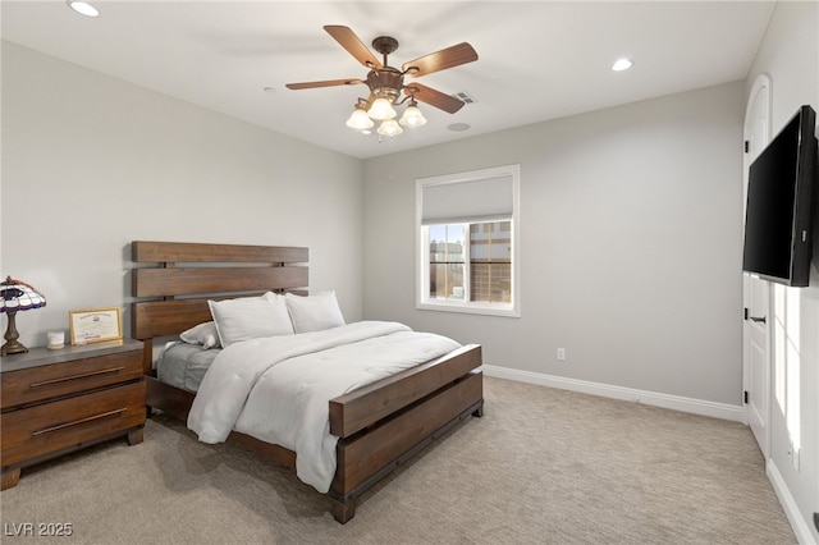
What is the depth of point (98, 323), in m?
2.871
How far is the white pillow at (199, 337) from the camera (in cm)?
325.0
